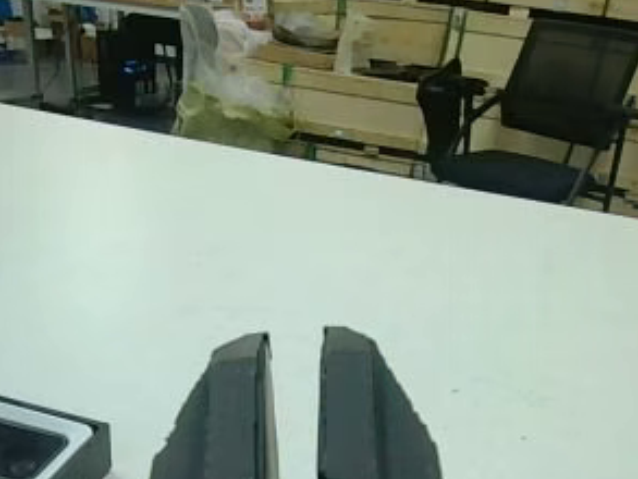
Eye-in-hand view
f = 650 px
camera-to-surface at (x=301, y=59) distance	296.7 centimetres
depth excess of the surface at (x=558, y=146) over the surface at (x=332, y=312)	220.7 centimetres
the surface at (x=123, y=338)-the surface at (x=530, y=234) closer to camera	The surface at (x=123, y=338)
